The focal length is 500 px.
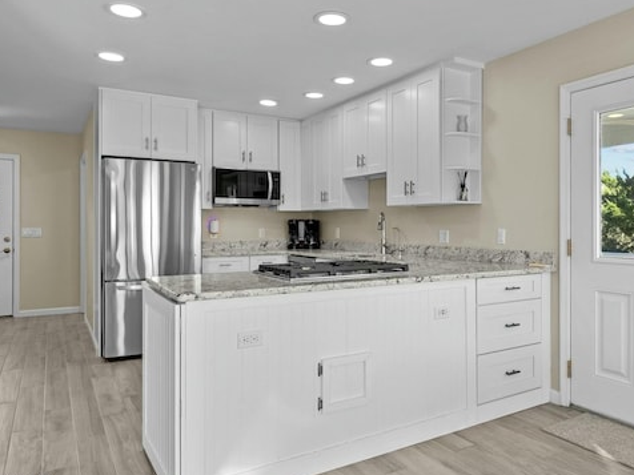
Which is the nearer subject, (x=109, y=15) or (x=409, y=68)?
(x=109, y=15)

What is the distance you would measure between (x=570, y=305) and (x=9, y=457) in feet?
10.7

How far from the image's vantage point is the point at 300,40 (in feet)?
10.6

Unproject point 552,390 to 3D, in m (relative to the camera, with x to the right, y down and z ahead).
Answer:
(1.54, 1.00, 3.18)

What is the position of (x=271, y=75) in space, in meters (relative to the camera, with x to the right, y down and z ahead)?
(-0.36, -1.30, 4.00)

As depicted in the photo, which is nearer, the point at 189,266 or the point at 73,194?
the point at 189,266

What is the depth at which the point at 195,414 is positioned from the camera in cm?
209

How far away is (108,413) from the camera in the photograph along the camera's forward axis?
3.26 m

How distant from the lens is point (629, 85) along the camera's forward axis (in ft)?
8.80

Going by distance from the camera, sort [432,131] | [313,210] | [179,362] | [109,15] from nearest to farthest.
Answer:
[179,362], [109,15], [432,131], [313,210]

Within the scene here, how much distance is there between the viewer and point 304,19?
2900 millimetres

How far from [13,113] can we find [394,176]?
14.2 feet

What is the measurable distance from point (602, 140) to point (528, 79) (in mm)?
714

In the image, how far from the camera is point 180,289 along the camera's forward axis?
84.2 inches

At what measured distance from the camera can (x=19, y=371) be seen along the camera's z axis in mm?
4221

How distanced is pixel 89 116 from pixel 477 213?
426 cm

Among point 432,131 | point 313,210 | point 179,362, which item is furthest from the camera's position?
point 313,210

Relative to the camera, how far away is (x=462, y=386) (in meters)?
2.84

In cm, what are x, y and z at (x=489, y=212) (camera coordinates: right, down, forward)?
(128, -19, 361)

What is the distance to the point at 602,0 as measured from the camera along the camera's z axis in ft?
8.43

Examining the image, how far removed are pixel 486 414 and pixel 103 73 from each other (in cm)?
374

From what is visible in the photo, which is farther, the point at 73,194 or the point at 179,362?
the point at 73,194

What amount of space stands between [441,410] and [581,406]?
991 millimetres
